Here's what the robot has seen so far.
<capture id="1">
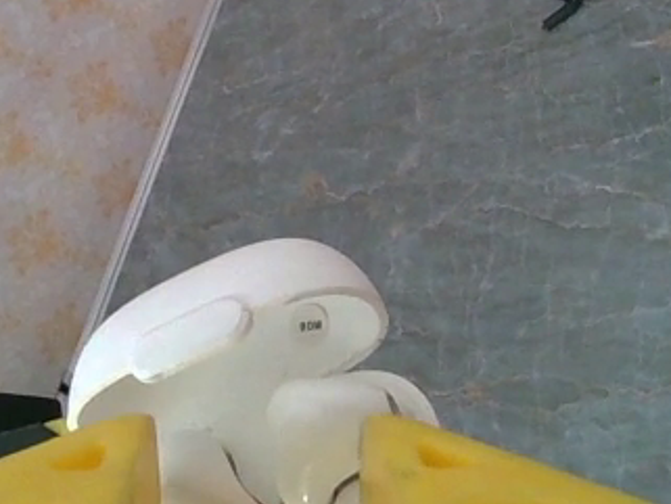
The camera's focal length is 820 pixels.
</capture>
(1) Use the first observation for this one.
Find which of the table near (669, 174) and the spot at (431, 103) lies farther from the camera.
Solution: The spot at (431, 103).
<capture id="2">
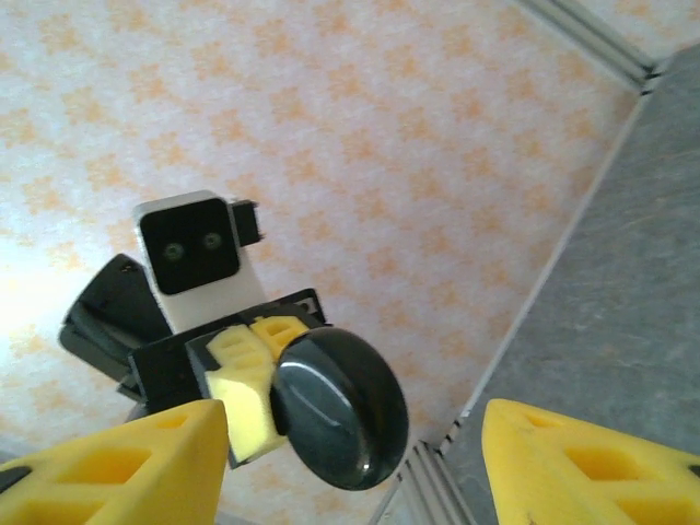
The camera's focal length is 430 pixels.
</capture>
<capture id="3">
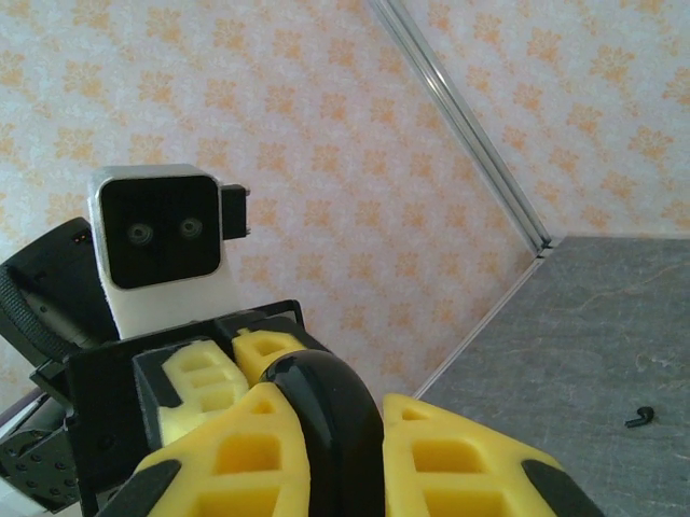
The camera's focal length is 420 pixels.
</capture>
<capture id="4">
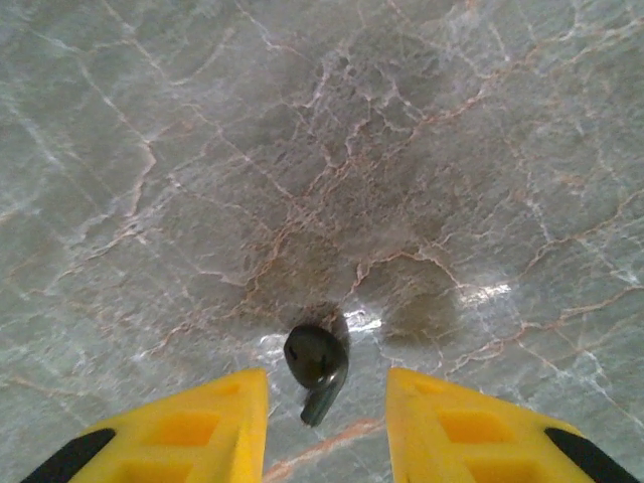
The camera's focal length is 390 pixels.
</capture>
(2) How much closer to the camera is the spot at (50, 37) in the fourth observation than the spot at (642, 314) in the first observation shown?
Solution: 31.6 centimeters.
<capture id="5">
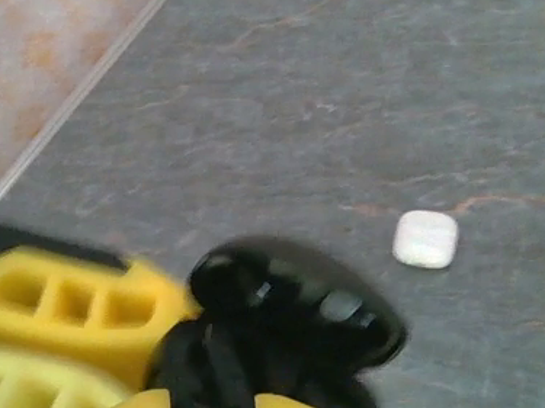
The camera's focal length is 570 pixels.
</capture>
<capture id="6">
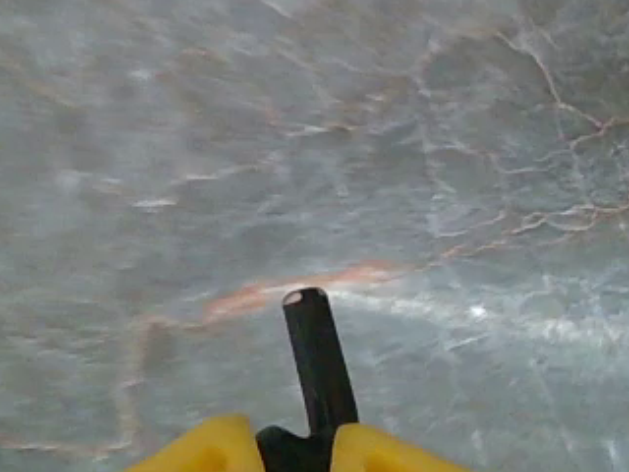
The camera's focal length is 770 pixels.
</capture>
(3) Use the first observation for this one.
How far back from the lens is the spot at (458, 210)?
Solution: 47.8 centimeters.
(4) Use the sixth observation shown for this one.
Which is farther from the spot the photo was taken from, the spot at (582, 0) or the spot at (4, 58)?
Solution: The spot at (4, 58).
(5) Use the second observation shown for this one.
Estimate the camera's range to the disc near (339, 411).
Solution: 11.7 centimeters.
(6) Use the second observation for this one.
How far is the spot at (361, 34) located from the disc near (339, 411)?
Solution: 64.2 centimeters.
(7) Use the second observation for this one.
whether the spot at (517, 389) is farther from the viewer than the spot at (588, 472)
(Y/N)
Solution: Y.
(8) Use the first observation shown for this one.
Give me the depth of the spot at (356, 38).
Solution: 55.9 centimeters.
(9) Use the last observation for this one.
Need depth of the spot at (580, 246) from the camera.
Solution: 14.0 centimeters.
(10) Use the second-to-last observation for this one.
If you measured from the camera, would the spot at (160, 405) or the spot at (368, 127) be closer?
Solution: The spot at (160, 405).
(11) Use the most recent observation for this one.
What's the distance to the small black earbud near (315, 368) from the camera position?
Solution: 11.2 centimeters.
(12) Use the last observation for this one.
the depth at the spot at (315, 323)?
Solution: 11.6 centimeters.
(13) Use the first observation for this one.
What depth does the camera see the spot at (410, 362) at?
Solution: 47.5 centimeters.
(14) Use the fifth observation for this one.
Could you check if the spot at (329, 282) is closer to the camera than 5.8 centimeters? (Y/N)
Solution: N.
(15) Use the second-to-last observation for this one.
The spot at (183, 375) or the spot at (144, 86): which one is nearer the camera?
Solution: The spot at (183, 375).
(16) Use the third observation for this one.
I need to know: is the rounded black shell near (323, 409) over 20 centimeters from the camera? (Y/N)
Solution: N.
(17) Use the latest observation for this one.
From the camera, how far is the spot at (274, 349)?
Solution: 18.3 centimeters.
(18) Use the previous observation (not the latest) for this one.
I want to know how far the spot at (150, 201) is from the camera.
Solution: 55.9 centimeters.
